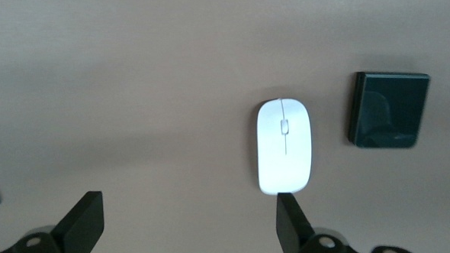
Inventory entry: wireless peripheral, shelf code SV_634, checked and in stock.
How far does the hand have to reach forward to get level with the mouse at (284, 145)? Measure in inches. Looking down the gripper's axis, the fingertips are behind the mouse at (284, 145) by 6 inches.
How far should you strafe to line up with the spot at (387, 108)? Measure in inches. Centering the tool tip on the spot at (387, 108) calls for a sideways translation of 8 inches to the right.
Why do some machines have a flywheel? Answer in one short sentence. A flywheel stores rotational energy and helps keep the machine's speed steady.
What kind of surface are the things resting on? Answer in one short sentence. They are on a plain, smooth greyish surface.
How far left or right of the fingertips is the mouse at (284, 145)? Measure in inches. To line the gripper up with the mouse at (284, 145), it needs to move 4 inches to the right.
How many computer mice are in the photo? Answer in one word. One
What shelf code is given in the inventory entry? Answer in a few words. SV_634
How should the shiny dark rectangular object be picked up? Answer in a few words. Gently, by its edges
